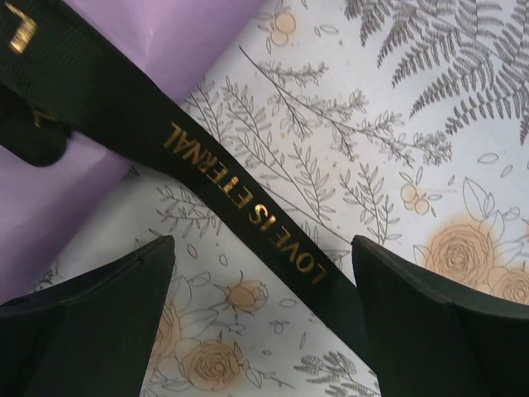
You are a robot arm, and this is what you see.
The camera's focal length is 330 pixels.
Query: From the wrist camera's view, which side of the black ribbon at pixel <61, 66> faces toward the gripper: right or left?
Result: right
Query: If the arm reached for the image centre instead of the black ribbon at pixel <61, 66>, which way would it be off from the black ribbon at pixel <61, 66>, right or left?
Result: right
